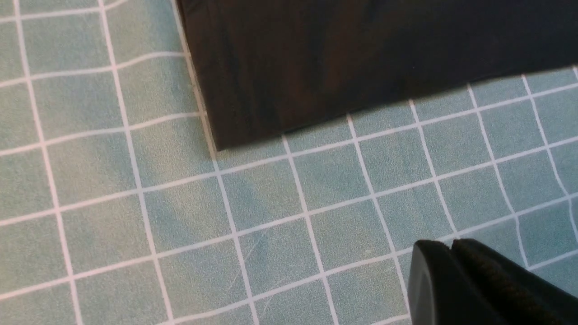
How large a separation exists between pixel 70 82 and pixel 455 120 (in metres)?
0.256

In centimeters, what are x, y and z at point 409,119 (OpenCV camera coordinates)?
(8.3, -3.4, 28.6)

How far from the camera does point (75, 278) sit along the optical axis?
23.2 cm

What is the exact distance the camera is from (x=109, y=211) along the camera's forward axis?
0.791ft

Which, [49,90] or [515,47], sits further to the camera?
[515,47]

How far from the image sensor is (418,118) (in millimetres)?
288

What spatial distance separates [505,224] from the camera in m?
0.287

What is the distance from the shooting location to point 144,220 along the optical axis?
244 millimetres

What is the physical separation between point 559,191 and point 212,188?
0.250m

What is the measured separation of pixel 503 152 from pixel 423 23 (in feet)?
0.360

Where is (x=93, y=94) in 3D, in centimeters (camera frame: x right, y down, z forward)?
(-12.0, -4.5, 25.0)

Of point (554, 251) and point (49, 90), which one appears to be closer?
point (49, 90)

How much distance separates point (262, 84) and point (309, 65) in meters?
0.035

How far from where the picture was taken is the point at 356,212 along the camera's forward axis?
0.883ft

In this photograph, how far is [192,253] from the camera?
0.246 m

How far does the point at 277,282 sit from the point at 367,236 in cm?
6.6

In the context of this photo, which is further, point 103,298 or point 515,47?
point 515,47

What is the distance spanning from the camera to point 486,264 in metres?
0.100

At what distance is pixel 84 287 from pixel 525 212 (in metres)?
0.292

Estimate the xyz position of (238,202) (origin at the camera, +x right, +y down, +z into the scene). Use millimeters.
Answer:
(-33, 22, 256)

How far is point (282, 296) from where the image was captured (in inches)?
9.92
